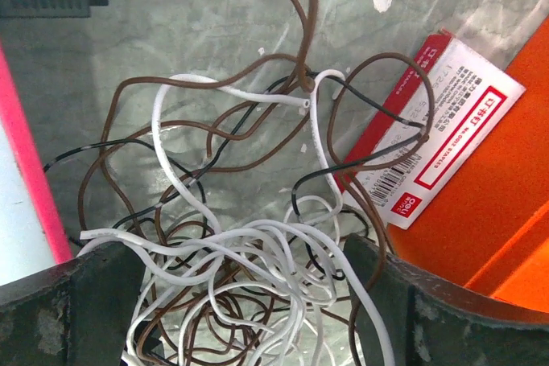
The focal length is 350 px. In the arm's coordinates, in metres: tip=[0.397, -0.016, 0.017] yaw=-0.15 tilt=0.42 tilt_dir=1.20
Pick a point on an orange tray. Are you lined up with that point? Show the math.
Orange tray: pixel (538, 169)
Going straight down, the gripper lands at: (242, 221)
Error right in the image ≈ 0.094 m
Error up in the image ≈ 0.041 m
Image right, in the arm's axes = (cos(yaw), sin(yaw)) = (cos(-0.15), sin(-0.15)) = (0.989, -0.149)
Image up, in the arm's axes = (-sin(yaw), cos(yaw)) = (0.149, 0.989)
Move = error right × image right + error up × image up = 0.094 × (0.989, -0.149) + 0.041 × (0.149, 0.989) = (0.099, 0.027) m
Target = tip + move = (0.397, -0.016) + (0.099, 0.027) = (0.496, 0.011) m
Distance to move = √(0.099² + 0.027²) = 0.103 m
Lined up (within 0.02 m)? 0.103 ≥ 0.02, so no
